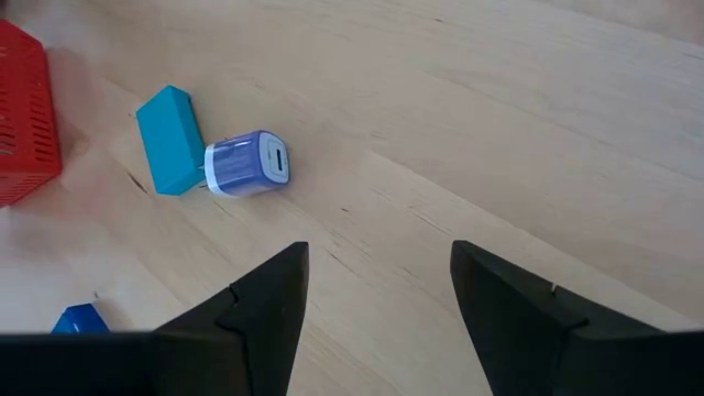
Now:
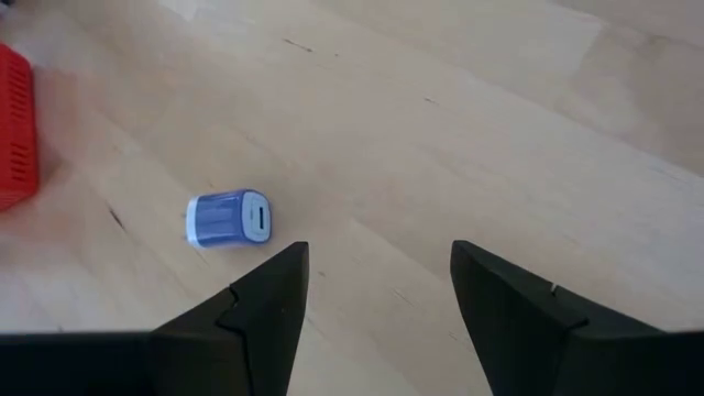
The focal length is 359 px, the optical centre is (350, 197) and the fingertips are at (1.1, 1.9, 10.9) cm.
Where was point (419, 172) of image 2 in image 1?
[438, 96]
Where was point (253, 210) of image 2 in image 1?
[270, 152]
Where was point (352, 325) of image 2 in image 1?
[379, 257]
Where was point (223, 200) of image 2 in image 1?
[239, 145]
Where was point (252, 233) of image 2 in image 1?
[272, 174]
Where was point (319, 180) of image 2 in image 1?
[333, 116]
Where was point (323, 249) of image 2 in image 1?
[345, 186]
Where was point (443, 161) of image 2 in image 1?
[463, 82]
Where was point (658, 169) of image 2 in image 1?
[693, 56]
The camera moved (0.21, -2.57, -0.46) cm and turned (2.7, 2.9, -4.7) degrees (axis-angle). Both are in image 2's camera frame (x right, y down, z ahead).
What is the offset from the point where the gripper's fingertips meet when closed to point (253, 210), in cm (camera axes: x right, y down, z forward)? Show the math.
In image 1: (270, 152)
Lens distortion: small
Corrected for the turn = (270, 152) rotated by (-2.7, -2.9, 4.7) degrees = (254, 161)
Disparity in y = 161 − 210 = -49 px
Pixels from centre = 161 − 197 = -36 px
Depth = (focal length × move down − pixels from centre × move ahead) ÷ disparity = (359 × (-2.57) − (-36) × (-0.46)) ÷ (-49) = (-922.63 − 16.56) ÷ (-49) = -939.19 ÷ (-49) = 19.2 cm
Right of the camera = (x − centre x) × depth ÷ focal length = (253 − 350) × 19.2 ÷ 359 = -5.2 cm
Down from the camera = (y − centre y) × depth ÷ focal length = (210 − 197) × 19.2 ÷ 359 = 0.7 cm
From the fingertips = (right, down, depth) − fingertips = (-5.2, 0.7, 19.2) − (1.1, 1.9, 10.9) = (-6.3, -1.2, 8.3) cm
Between the fingers? no
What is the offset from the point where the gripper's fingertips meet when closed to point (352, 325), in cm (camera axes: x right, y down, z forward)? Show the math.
In image 1: (379, 257)
Lens distortion: small
Corrected for the turn = (379, 257) rotated by (-2.7, -2.9, 4.7) degrees = (355, 276)
Disparity in y = 276 − 325 = -49 px
Pixels from centre = 276 − 197 = 79 px
Depth = (focal length × move down − pixels from centre × move ahead) ÷ disparity = (359 × (-2.57) − 79 × (-0.46)) ÷ (-49) = (-922.63 − (-36.34)) ÷ (-49) = -886.29 ÷ (-49) = 18.1 cm
Right of the camera = (x − centre x) × depth ÷ focal length = (352 − 350) × 18.1 ÷ 359 = 0.1 cm
Down from the camera = (y − centre y) × depth ÷ focal length = (325 − 197) × 18.1 ÷ 359 = 6.5 cm
From the fingertips = (right, down, depth) − fingertips = (0.1, 6.5, 18.1) − (1.1, 1.9, 10.9) = (-1.0, 4.6, 7.2) cm
Between the fingers? no
